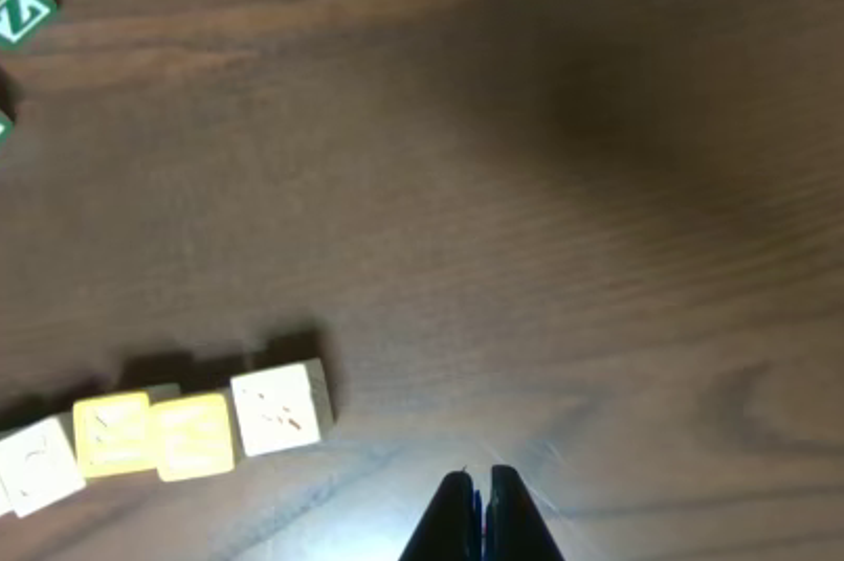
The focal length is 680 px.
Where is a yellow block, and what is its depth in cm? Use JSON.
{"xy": [189, 419], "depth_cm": 26.1}
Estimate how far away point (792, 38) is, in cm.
29.7
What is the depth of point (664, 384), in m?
0.290
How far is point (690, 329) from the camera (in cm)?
29.1
